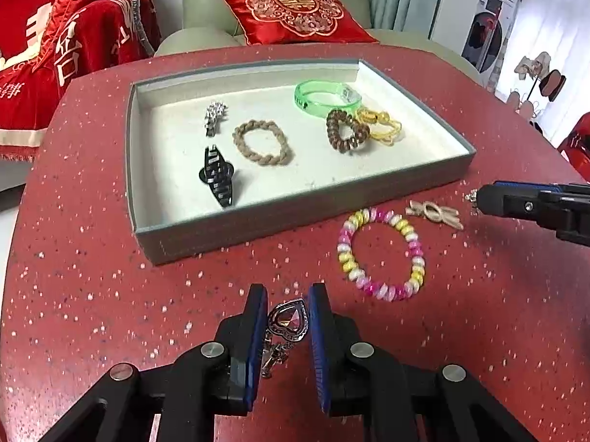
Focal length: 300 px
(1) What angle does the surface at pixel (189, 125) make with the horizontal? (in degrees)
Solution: Roughly 0°
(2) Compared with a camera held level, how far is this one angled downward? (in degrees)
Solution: Roughly 50°
